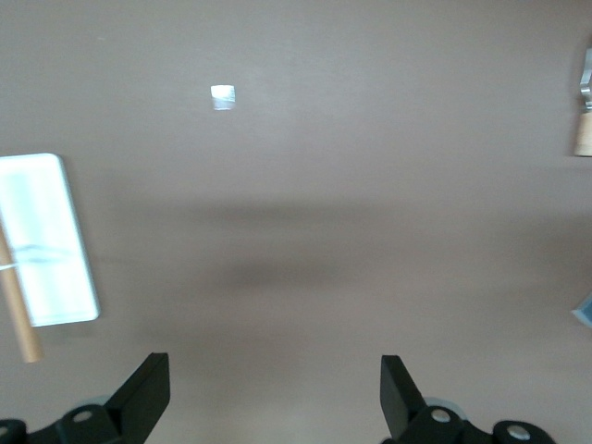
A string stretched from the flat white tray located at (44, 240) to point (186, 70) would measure 30.4cm.
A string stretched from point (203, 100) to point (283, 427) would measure 53.4cm.
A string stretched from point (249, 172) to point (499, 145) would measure 36.2cm.
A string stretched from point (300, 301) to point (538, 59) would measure 47.9cm.
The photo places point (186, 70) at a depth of 45.9cm.
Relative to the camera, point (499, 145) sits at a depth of 51.4cm.
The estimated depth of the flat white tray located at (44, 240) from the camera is 49.3cm.
